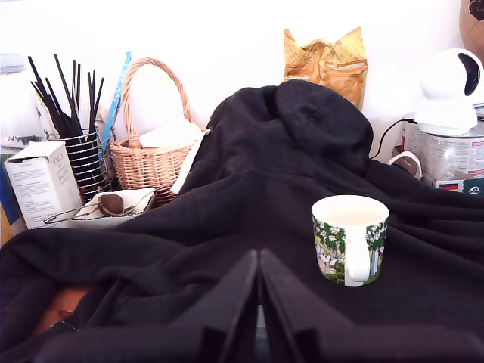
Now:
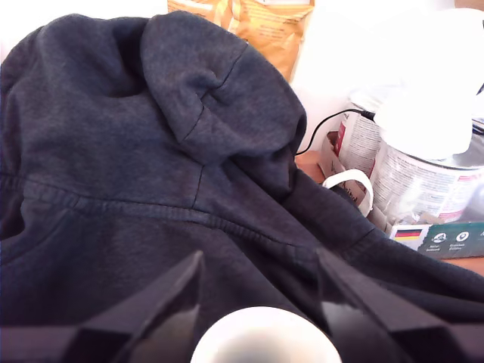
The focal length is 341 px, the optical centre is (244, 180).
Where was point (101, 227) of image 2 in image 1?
[261, 181]
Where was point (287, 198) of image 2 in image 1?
[364, 174]
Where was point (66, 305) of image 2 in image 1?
[247, 217]
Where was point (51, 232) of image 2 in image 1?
[241, 179]
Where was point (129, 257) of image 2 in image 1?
[275, 195]
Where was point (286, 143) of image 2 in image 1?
[359, 141]
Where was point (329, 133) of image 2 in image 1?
[396, 146]
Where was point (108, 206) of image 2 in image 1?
[264, 171]
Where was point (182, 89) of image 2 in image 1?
[297, 112]
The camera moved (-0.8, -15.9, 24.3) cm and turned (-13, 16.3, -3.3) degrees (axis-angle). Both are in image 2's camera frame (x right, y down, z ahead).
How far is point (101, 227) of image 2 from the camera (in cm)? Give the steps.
In image 1: (261, 181)
Lens distortion: small
With the camera's turn undone = (261, 181) rotated by (13, -16.3, 3.3) degrees = (163, 99)
Disparity in y = 99 − 227 = -128 px
Pixels from centre = 99 − 180 = -81 px
Depth = (focal length × move down − pixels from centre × move ahead) / disparity = (341 × (-15.9) − (-81) × 24.3) / (-128) = (-5421.9 − (-1968.3)) / (-128) = -3453.6 / (-128) = 27.0 cm
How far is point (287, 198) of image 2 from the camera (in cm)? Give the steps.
In image 1: (364, 174)
Lens distortion: small
With the camera's turn undone = (364, 174) rotated by (13, -16.3, 3.3) degrees = (266, 101)
Disparity in y = 101 − 198 = -97 px
Pixels from centre = 101 − 180 = -79 px
Depth = (focal length × move down − pixels from centre × move ahead) / disparity = (341 × (-15.9) − (-79) × 24.3) / (-97) = (-5421.9 − (-1919.7)) / (-97) = -3502.2 / (-97) = 36.1 cm
